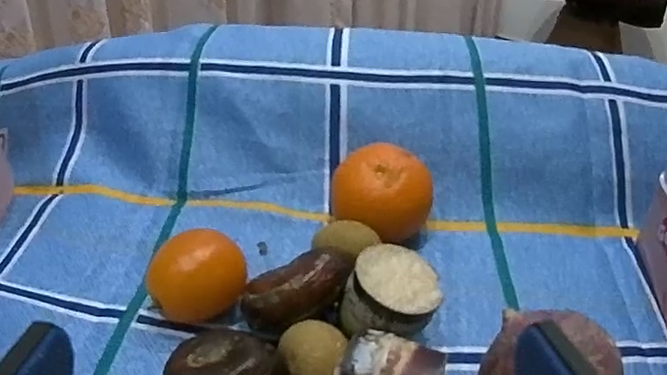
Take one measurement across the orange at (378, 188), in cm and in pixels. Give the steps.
Real span ≈ 4.7 cm
Endpoints: (335, 169), (430, 212)
Span in the image = sqrt((430 - 335)^2 + (212 - 169)^2) = 104 px
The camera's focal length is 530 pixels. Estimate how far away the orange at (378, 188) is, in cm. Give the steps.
Depth = focal length * real span / span in the image = 530 * 4.7 / 104 = 24.0 cm
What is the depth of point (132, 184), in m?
0.28
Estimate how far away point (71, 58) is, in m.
0.32
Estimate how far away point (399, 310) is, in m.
0.17
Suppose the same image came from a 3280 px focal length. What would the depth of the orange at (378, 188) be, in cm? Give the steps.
Depth = focal length * real span / span in the image = 3280 * 4.7 / 104 = 148.2 cm
